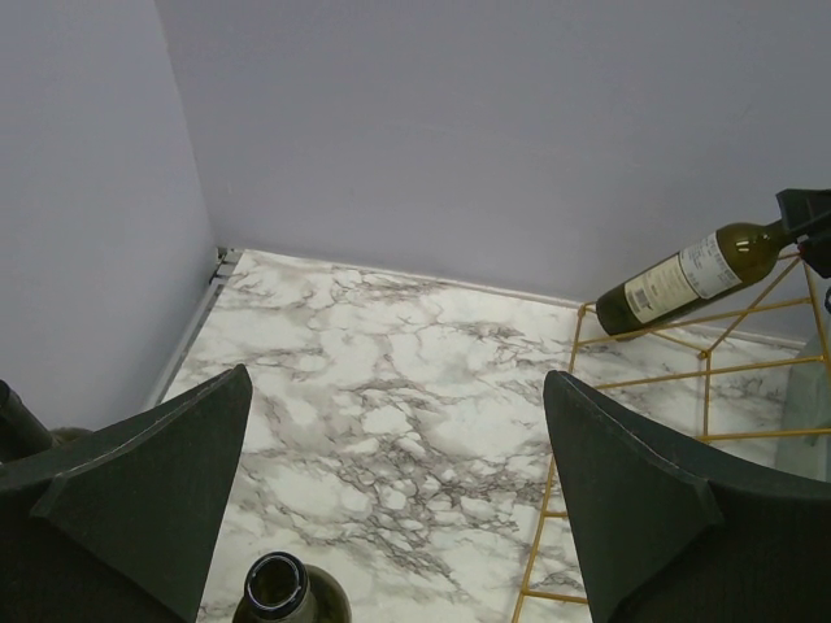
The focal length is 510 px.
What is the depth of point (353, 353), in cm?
67.7
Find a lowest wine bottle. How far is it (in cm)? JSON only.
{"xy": [736, 256], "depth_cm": 53.6}
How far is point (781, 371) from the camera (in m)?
0.750
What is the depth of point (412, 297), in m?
0.758
